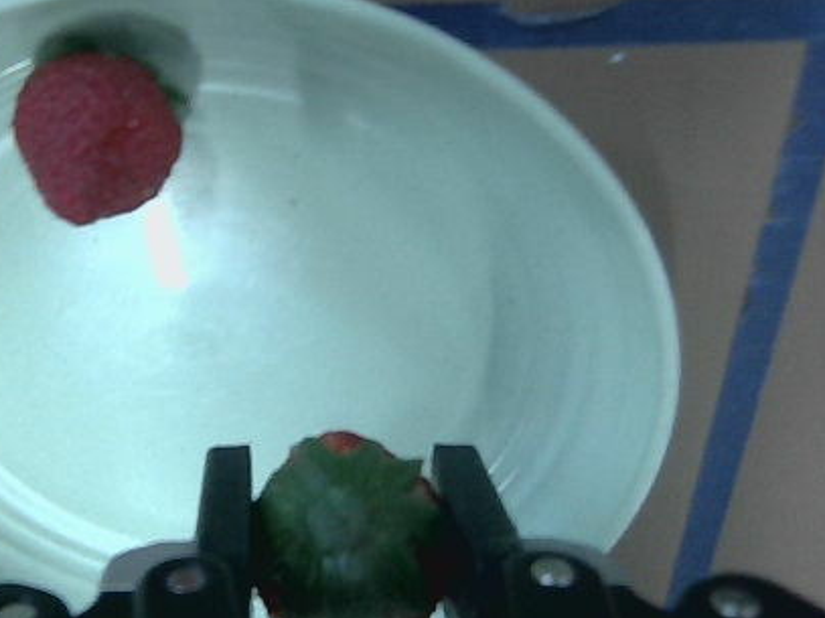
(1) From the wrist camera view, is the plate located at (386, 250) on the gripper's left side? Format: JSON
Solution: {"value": false}
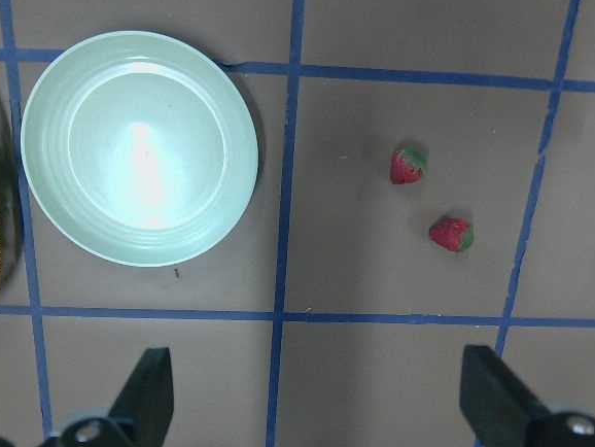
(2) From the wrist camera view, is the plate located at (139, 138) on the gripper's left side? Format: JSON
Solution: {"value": true}
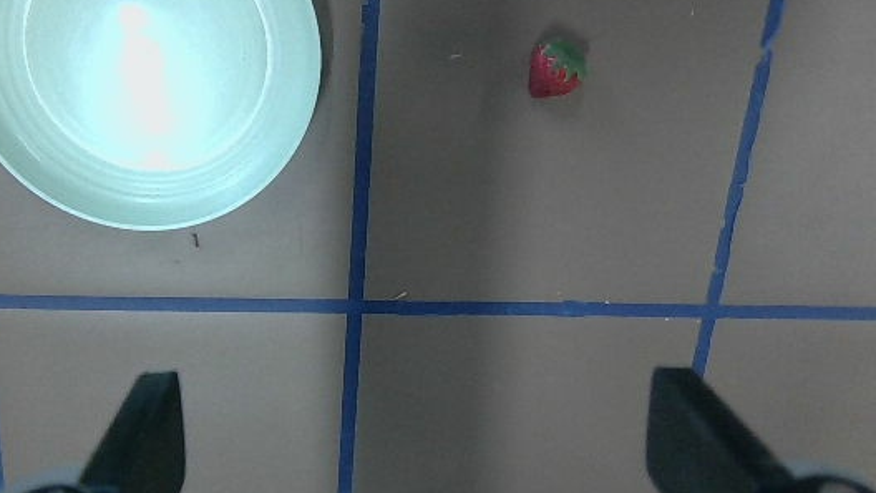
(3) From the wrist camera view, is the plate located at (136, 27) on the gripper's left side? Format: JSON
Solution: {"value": true}
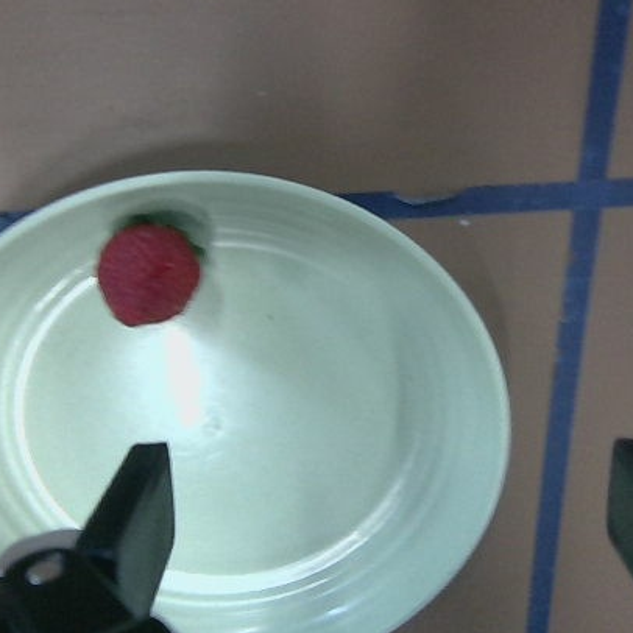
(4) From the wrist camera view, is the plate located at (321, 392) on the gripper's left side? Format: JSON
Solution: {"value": true}
